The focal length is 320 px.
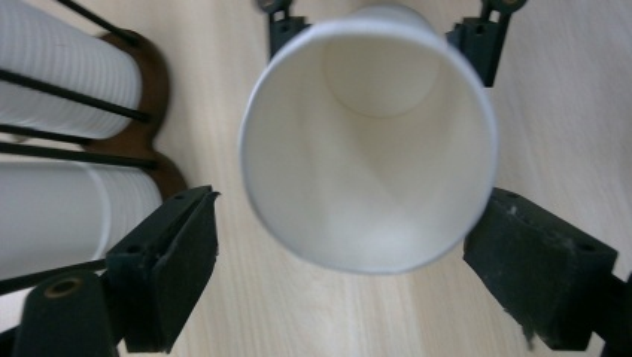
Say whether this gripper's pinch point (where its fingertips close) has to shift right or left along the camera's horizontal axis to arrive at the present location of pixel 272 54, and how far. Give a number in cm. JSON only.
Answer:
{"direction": "left", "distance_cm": 2.4}

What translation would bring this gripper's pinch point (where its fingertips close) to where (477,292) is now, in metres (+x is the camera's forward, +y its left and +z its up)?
(0.071, -0.083, -0.058)

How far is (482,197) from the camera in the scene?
3.27 inches

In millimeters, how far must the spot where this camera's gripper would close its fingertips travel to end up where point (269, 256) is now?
126

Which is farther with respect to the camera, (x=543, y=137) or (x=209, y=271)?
(x=543, y=137)

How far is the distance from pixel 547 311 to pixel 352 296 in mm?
148

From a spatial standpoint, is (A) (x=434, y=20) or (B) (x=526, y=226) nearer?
(B) (x=526, y=226)

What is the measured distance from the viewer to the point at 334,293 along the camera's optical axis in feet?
0.68

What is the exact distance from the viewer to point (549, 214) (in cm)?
7.5

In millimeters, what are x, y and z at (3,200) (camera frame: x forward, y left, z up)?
(154, 150, -10)

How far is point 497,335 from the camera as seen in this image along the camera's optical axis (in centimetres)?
18.0

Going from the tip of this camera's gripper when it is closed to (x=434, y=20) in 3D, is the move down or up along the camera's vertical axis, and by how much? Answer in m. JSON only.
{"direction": "up", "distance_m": 0.107}

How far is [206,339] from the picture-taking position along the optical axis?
0.23 metres

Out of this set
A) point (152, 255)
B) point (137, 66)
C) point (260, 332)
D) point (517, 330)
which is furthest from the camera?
point (137, 66)

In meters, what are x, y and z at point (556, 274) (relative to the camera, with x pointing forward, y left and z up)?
(0.065, -0.049, -0.019)

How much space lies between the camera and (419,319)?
0.19 meters

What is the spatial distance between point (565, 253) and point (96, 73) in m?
0.27

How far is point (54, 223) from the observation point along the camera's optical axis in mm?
170

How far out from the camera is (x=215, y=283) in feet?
0.77

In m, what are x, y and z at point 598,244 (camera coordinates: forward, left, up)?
(0.063, -0.055, -0.013)

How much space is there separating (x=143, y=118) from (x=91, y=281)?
0.21 meters

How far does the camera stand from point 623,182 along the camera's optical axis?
0.551 feet

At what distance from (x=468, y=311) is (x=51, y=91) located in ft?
0.88

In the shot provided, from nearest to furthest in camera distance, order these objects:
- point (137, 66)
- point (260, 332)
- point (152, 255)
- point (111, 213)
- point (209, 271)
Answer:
point (152, 255)
point (209, 271)
point (111, 213)
point (260, 332)
point (137, 66)

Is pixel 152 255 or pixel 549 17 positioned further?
pixel 549 17

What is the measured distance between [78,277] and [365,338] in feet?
0.59

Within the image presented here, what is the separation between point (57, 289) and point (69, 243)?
5.89 inches
